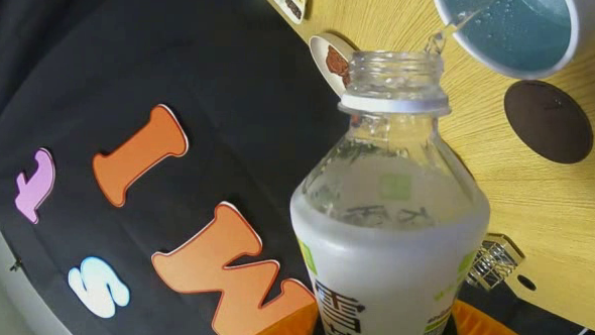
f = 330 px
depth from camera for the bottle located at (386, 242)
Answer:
That's 74 mm.
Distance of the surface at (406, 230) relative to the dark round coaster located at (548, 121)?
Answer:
It's about 300 mm.
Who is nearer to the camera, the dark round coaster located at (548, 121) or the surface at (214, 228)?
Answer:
The dark round coaster located at (548, 121) is closest.
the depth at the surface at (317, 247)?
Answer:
Looks like 85 mm.
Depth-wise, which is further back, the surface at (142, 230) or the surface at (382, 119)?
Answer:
The farther one is the surface at (142, 230).
